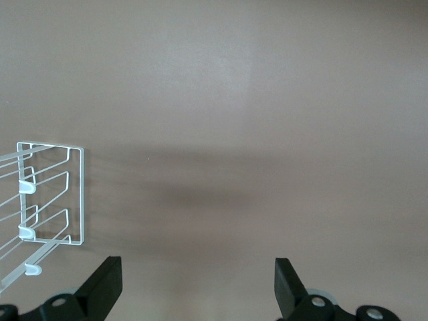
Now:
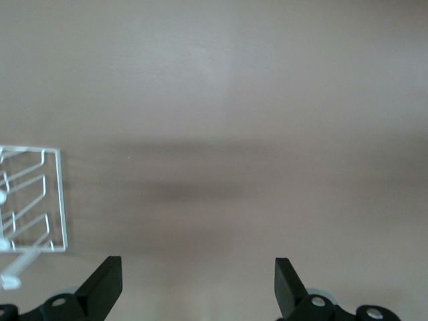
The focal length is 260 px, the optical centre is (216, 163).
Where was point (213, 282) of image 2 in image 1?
[222, 288]
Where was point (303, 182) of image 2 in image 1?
[316, 193]
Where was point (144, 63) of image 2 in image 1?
[168, 70]
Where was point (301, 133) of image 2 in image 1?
[317, 144]
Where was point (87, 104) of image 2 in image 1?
[113, 107]
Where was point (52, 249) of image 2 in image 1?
[69, 243]
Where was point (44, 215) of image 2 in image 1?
[65, 209]
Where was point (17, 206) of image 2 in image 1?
[40, 200]
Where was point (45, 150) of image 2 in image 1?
[71, 148]
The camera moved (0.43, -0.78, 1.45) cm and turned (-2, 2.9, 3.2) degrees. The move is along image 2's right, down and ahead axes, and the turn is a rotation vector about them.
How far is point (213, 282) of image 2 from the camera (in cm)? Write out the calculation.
In image 1: (222, 288)
Lens distortion: small
Corrected for the turn = (222, 288) rotated by (2, -2.9, -3.2) degrees = (215, 277)
Disparity in y = 277 − 282 = -5 px, too small to triangulate
Depth ≈ 63.8 cm
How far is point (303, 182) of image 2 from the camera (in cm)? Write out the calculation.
In image 1: (316, 193)
Lens distortion: small
Corrected for the turn = (316, 193) rotated by (2, -2.9, -3.2) degrees = (302, 178)
Disparity in y = 178 − 182 = -4 px, too small to triangulate
Depth ≈ 58.8 cm
